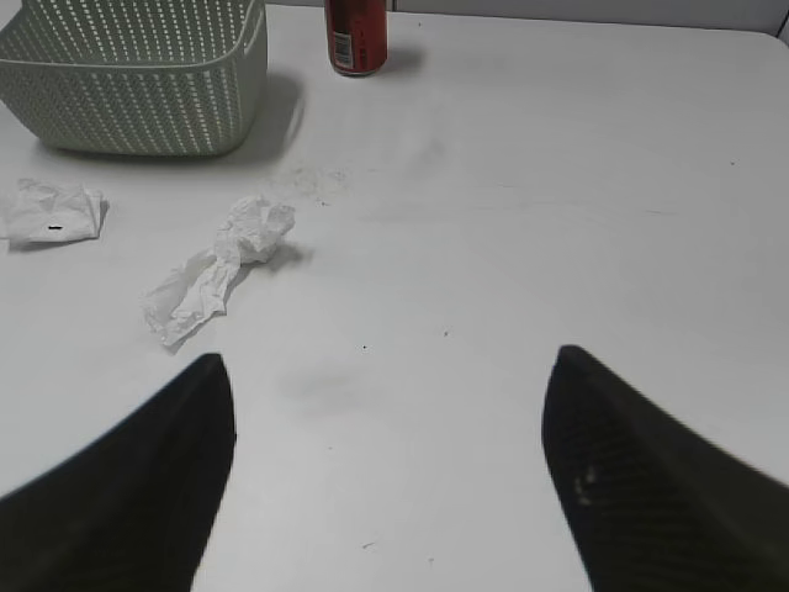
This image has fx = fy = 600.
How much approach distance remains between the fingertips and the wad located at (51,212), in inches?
12.8 in.
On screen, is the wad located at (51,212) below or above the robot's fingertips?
Above.
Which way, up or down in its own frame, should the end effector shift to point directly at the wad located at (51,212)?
Down.
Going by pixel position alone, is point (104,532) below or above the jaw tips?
Below.
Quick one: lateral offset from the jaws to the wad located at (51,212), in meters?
Left by 0.240 m.
